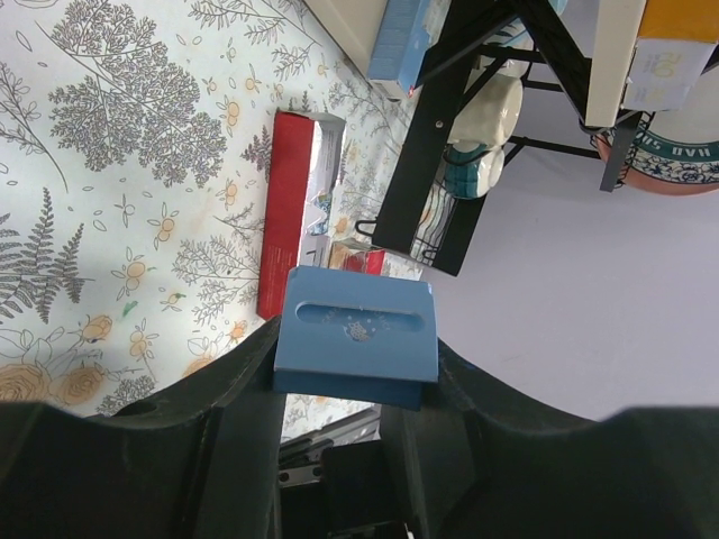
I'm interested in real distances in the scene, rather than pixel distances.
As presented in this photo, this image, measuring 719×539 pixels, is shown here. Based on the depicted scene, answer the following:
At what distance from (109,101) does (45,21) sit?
1.74 inches

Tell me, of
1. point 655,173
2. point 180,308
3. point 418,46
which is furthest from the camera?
point 655,173

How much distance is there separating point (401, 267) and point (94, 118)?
0.529 m

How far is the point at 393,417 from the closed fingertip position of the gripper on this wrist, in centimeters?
9.7

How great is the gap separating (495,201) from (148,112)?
65.8 centimetres

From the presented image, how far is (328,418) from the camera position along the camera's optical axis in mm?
656

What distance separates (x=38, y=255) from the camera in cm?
23.6

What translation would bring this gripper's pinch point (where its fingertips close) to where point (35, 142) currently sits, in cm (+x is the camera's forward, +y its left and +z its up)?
(6.8, 15.6, 8.4)

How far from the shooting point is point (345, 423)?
2.410 feet

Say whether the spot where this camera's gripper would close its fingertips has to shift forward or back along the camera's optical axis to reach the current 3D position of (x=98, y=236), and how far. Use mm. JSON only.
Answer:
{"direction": "forward", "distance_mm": 112}

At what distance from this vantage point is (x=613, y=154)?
50.8cm

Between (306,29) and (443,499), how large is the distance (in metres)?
0.363

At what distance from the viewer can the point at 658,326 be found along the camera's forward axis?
66.7 centimetres

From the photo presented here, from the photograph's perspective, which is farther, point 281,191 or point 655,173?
point 655,173

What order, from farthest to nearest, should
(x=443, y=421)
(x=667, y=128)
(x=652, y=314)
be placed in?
(x=652, y=314) → (x=667, y=128) → (x=443, y=421)

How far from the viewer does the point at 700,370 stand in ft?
2.095

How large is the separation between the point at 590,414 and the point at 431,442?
0.716m

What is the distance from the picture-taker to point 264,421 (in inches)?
4.31

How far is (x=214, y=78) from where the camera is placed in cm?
29.4

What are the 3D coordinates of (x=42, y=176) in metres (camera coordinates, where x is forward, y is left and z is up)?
(0.225, 0.160, 0.050)

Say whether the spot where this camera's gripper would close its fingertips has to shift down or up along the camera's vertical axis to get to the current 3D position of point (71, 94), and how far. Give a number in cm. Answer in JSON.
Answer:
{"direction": "up", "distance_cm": 11.0}

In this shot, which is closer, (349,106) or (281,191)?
(281,191)

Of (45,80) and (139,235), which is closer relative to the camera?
(45,80)

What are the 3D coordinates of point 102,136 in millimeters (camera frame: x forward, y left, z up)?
(244, 139, 77)

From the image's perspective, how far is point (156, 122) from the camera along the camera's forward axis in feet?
0.886

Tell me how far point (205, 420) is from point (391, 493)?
208mm

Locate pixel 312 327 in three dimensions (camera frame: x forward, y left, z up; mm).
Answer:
(112, 10, -14)
